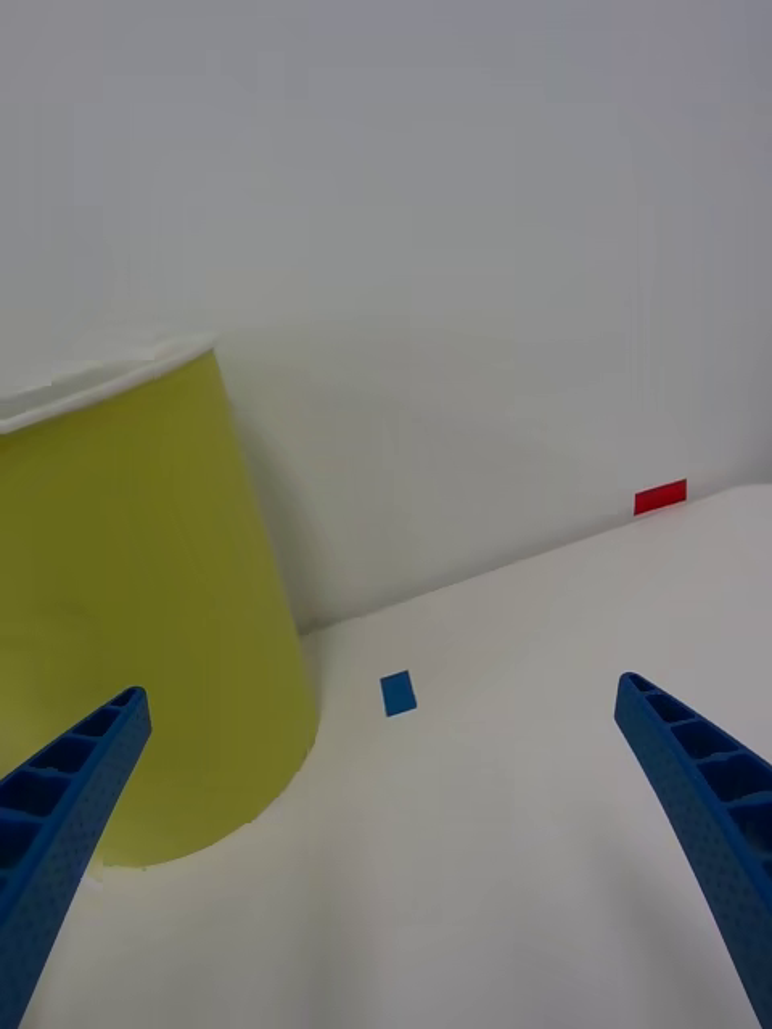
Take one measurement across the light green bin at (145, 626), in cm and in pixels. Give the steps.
Actual span: about 28.4 cm
Opposite edges: (53, 382), (194, 851)
Span in the image = sqrt((194 - 53)^2 + (851 - 382)^2) = 490 px
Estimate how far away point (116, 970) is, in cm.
27.5
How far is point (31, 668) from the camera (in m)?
0.258
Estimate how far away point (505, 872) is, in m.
0.266
